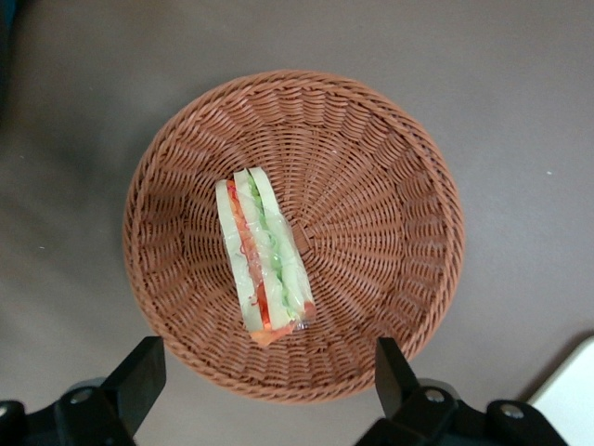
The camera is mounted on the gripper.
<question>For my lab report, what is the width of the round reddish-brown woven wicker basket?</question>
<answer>~291 millimetres</answer>
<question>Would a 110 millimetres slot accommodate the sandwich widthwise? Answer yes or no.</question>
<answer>yes</answer>
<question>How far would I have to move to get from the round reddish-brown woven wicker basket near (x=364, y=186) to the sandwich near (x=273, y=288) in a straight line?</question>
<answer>~141 millimetres</answer>
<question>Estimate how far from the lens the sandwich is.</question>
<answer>~254 millimetres</answer>
